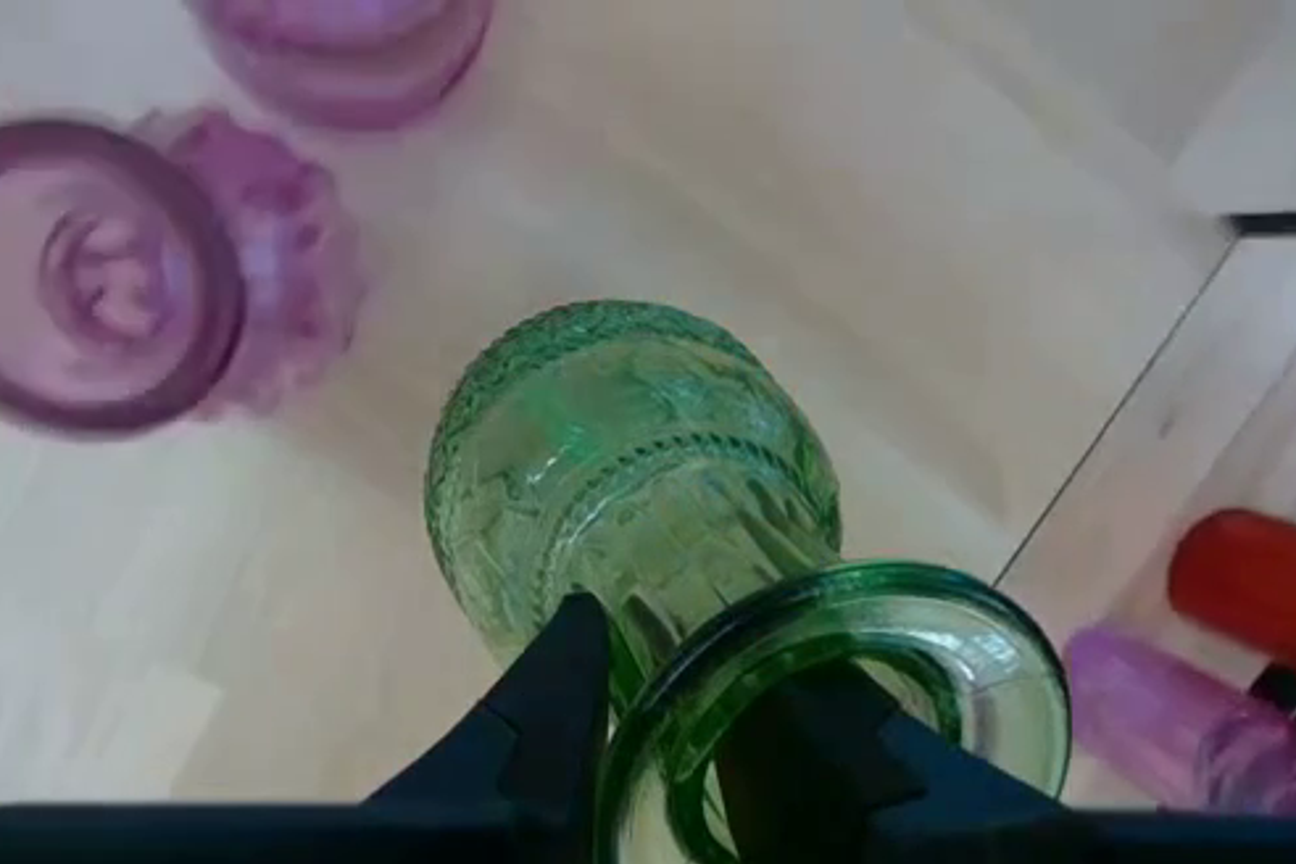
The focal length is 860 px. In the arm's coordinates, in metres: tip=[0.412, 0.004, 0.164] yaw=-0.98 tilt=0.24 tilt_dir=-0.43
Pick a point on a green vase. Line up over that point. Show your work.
Green vase: at (633, 478)
Where the gripper would land: (652, 631)
Gap right in the picture: about 0.003 m
Gap up in the picture: about 0.016 m
Picture right, in the arm's axes = (cos(yaw), sin(yaw)) = (cos(-0.98), sin(-0.98)) = (0.557, -0.830)
Picture up, in the arm's axes = (-sin(yaw), cos(yaw)) = (0.830, 0.557)
Move = gap right * picture right + gap up * picture up = 0.003 * (0.557, -0.830) + 0.016 * (0.830, 0.557) = (0.015, 0.006) m
New position = tip + move = (0.412, 0.004) + (0.015, 0.006) = (0.427, 0.010) m
Distance to move = sqrt(0.015^2 + 0.006^2) = 0.016 m
Lined up to begin with (within 0.02 m)? 0.016 < 0.02, so yes
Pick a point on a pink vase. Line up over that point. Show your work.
Pink vase: at (351, 64)
Where the gripper would land: (652, 631)
Gap right in the picture: about -0.037 m
Gap up in the picture: about 0.094 m
Picture right, in the arm's axes = (cos(yaw), sin(yaw)) = (cos(-0.98), sin(-0.98)) = (0.557, -0.830)
Picture up, in the arm's axes = (-sin(yaw), cos(yaw)) = (0.830, 0.557)
Move = gap right * picture right + gap up * picture up = -0.037 * (0.557, -0.830) + 0.094 * (0.830, 0.557) = (0.057, 0.083) m
New position = tip + move = (0.412, 0.004) + (0.057, 0.083) = (0.469, 0.087) m
Distance to move = sqrt(0.057^2 + 0.083^2) = 0.101 m
Lined up to begin with (within 0.02 m)? 0.101 >= 0.02, so no
